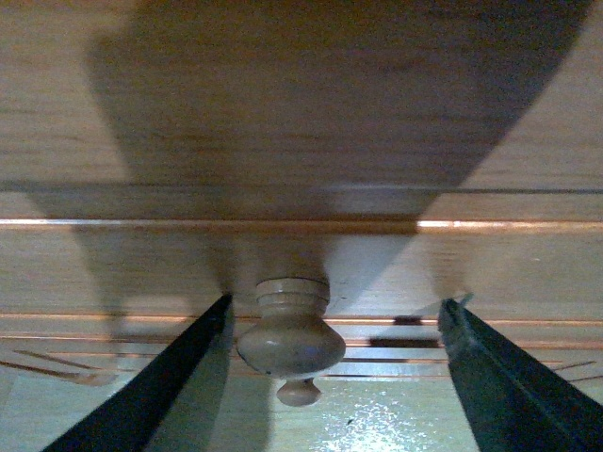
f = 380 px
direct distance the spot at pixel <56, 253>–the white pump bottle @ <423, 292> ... No white pump bottle in view
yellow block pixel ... No yellow block visible
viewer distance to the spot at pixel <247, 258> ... 0.079 m
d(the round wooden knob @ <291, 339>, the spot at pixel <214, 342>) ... 0.016 m
